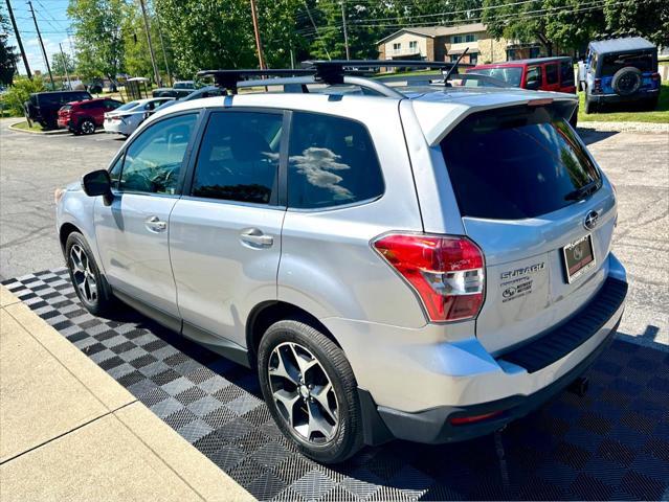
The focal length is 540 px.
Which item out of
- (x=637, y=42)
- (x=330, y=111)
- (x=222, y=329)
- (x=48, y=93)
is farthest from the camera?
(x=48, y=93)

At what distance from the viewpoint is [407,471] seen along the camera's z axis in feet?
8.82

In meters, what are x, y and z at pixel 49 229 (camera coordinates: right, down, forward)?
(-4.32, -0.33, 8.12)

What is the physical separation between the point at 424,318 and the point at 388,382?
34 cm

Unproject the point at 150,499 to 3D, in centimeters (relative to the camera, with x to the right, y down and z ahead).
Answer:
(-89, 120, 258)

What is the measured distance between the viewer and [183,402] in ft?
11.1

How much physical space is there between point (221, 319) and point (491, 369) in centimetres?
160

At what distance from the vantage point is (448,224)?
2062 mm

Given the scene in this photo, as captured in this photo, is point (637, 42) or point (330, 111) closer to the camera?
point (330, 111)

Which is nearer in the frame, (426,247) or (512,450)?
(426,247)

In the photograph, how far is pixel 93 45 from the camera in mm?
65938

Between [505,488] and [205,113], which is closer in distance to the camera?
[505,488]

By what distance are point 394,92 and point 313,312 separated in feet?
3.41

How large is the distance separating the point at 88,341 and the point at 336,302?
2.82 m

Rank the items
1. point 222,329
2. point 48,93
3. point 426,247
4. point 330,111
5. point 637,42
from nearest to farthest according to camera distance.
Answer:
point 426,247, point 330,111, point 222,329, point 637,42, point 48,93

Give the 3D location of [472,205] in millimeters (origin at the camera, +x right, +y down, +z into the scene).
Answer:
(553, -182, 2145)

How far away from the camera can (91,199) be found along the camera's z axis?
4148mm

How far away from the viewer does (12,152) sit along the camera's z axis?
21203mm

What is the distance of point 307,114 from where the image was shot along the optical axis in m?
2.59

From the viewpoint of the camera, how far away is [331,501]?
2523 mm

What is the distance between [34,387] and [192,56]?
30.9 meters

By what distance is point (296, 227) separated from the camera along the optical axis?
2.46 meters

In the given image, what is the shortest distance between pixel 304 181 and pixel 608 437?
2.09 meters
